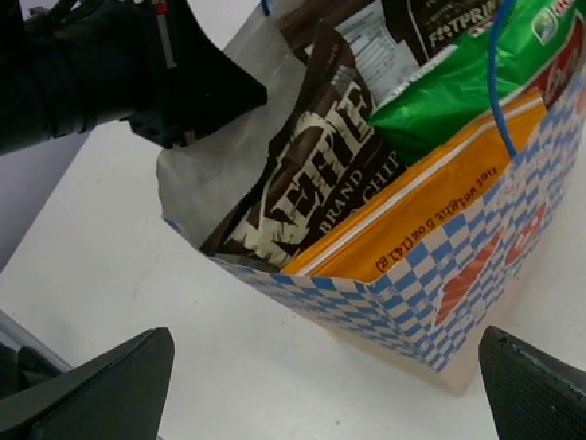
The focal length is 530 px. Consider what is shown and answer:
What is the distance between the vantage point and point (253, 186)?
1.144ft

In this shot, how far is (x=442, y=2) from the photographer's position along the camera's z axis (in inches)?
15.77

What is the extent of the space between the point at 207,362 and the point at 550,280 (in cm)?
37.0

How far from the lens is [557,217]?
1.604 ft

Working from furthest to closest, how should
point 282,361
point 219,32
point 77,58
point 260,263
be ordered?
point 219,32, point 282,361, point 260,263, point 77,58

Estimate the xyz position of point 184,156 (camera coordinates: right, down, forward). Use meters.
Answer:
(-0.067, -0.039, 0.337)

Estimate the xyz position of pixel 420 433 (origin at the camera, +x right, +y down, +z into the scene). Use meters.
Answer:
(0.116, 0.195, 0.462)

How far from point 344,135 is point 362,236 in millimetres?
105

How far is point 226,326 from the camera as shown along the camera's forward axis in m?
0.601

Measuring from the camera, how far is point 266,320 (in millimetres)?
581

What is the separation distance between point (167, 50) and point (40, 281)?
1.902ft

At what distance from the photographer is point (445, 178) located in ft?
0.933

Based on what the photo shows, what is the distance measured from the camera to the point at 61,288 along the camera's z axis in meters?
0.742

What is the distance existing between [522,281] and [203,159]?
1.044 ft

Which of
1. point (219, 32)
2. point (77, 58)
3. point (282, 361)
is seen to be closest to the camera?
point (77, 58)

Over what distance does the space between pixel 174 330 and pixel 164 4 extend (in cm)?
42.6

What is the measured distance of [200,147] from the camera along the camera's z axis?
1.113 ft

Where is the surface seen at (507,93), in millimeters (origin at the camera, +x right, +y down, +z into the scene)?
(119, -70, 291)

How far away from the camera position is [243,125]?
351 mm

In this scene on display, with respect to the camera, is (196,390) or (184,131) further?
(196,390)

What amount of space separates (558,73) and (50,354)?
0.670 meters

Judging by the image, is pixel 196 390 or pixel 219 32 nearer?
pixel 196 390

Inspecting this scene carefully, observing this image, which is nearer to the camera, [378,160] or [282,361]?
[378,160]
